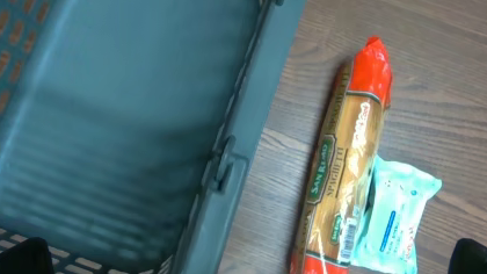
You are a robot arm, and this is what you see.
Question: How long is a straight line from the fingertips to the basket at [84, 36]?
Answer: 41.8 centimeters

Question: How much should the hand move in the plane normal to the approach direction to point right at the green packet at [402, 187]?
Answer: 17.9 centimeters to the right; 17.6 centimeters down

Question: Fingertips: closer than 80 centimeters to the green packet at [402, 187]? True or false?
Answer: true

